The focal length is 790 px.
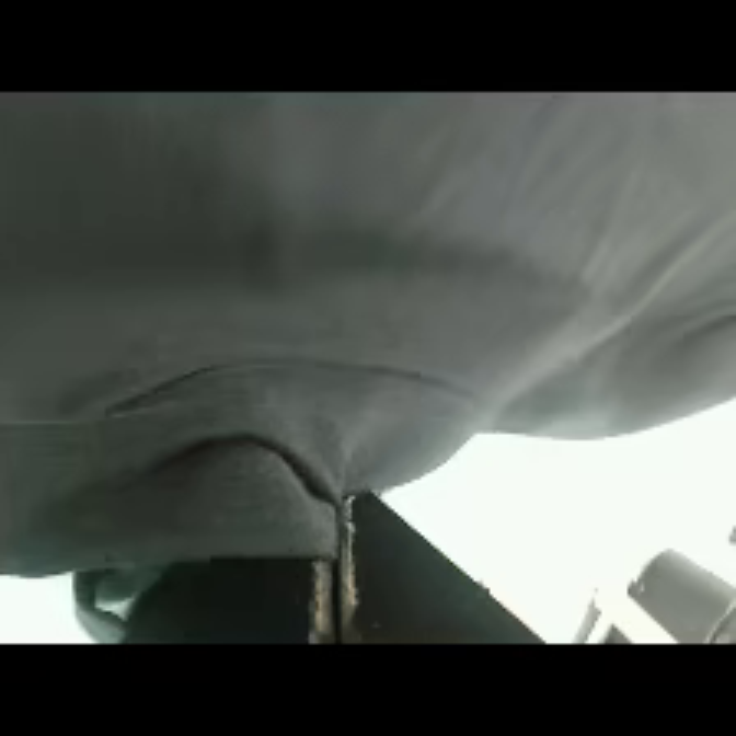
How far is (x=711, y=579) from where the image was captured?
627mm

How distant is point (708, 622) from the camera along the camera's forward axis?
0.592 meters
